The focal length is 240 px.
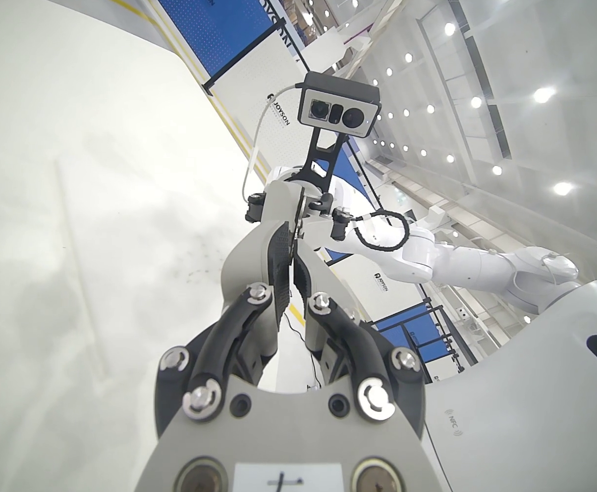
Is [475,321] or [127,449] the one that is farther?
[475,321]

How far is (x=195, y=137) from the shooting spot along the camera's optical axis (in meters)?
0.453

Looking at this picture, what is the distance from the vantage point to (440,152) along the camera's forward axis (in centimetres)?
575.1

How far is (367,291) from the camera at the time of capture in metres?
3.896

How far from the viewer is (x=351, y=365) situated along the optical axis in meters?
0.069

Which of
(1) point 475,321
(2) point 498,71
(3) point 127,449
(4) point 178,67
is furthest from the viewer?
(1) point 475,321

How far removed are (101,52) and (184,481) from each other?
0.484 metres

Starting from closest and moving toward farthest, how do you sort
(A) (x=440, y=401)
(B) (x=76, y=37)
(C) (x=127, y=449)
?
(C) (x=127, y=449)
(B) (x=76, y=37)
(A) (x=440, y=401)

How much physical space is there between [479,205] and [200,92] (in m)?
6.581

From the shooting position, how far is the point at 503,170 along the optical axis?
173.92 inches

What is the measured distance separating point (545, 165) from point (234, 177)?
5315 mm

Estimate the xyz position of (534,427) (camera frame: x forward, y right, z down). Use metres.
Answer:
(0.276, 0.310, 0.239)

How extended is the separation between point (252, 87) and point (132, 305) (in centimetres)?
302.4

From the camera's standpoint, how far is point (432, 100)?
5054 mm

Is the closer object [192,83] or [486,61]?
[192,83]

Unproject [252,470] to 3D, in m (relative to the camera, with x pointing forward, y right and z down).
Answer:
(0.049, -0.010, 0.049)

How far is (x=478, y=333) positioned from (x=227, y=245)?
5.774 metres

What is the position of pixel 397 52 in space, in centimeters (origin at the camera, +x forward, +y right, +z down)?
(508.9, 227.5, -443.0)

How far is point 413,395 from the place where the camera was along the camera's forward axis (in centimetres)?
6.8

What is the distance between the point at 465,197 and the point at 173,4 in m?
6.567

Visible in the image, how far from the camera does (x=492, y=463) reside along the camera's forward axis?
283mm

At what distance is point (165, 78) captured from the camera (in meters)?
0.439

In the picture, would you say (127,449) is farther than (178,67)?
No
